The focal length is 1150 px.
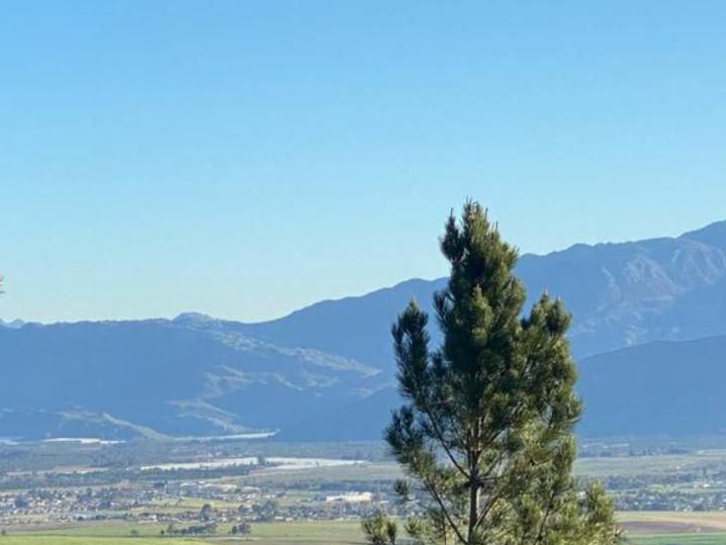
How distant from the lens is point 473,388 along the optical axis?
13.5 metres

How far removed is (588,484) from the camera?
13894 mm

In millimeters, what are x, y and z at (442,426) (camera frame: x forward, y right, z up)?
(13950, 977, -1878)

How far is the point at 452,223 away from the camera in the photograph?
14.3 m

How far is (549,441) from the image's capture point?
13640mm

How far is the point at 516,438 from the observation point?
13550 millimetres

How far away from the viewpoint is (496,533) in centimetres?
1374

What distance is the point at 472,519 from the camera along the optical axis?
13.9 m

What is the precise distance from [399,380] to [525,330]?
1762 mm

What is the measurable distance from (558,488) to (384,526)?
85.6 inches

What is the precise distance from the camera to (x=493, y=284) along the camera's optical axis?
1393 cm

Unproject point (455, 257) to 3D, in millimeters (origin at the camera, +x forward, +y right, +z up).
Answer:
(14250, 1160, 181)

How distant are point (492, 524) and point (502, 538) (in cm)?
22

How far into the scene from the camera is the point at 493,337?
13.5 m

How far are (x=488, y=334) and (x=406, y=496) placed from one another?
233cm

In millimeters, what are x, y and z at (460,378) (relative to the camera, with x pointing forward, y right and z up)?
(13629, 1171, -1267)

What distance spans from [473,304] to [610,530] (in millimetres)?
3222
